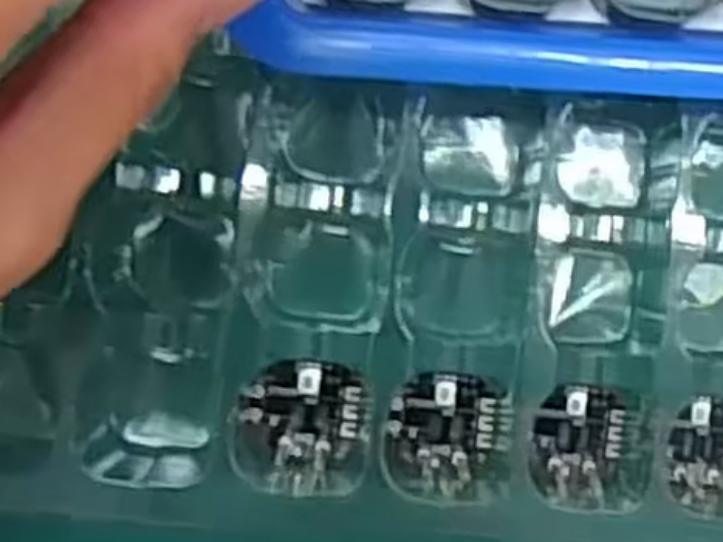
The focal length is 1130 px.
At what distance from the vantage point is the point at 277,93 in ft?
0.888

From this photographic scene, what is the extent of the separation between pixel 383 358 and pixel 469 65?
0.233ft

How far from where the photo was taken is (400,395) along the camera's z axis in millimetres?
267

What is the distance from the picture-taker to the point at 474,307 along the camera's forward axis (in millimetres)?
269

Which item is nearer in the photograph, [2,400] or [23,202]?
[23,202]

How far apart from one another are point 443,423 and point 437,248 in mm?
41

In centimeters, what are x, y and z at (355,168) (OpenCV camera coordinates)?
(-0.1, -2.5, 27.3)

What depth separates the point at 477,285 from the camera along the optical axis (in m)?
0.268

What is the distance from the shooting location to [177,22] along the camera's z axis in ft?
0.563

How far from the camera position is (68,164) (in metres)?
0.165

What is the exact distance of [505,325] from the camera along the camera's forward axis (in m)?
0.268

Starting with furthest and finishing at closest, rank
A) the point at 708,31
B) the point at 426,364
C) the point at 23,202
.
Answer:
the point at 426,364 → the point at 708,31 → the point at 23,202

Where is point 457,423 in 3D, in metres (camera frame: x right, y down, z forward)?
(0.023, 0.036, 0.268)

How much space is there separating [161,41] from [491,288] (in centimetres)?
12.1

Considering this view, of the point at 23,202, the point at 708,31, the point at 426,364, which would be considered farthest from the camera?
the point at 426,364

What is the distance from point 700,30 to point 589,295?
2.72 inches

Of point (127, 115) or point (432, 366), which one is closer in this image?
point (127, 115)

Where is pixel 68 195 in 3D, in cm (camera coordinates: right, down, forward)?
(-4.0, -1.1, 16.7)

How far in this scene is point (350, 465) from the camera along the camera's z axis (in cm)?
26.9

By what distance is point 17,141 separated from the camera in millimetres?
158

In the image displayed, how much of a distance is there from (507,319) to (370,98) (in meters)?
0.062
